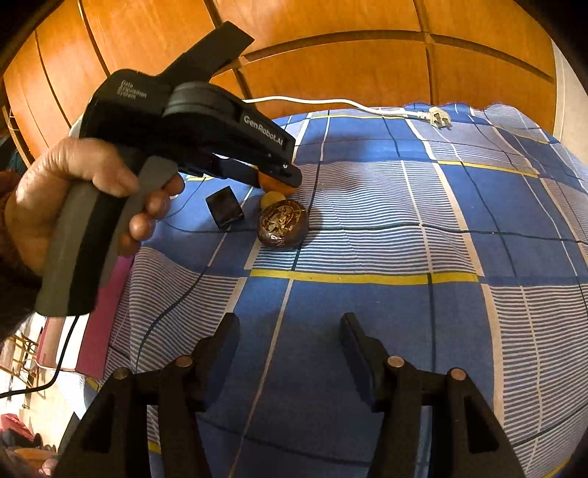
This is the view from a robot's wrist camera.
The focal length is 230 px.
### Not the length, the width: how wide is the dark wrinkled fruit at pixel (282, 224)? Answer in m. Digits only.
0.039

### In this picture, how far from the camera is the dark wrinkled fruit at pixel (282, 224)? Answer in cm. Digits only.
16.5

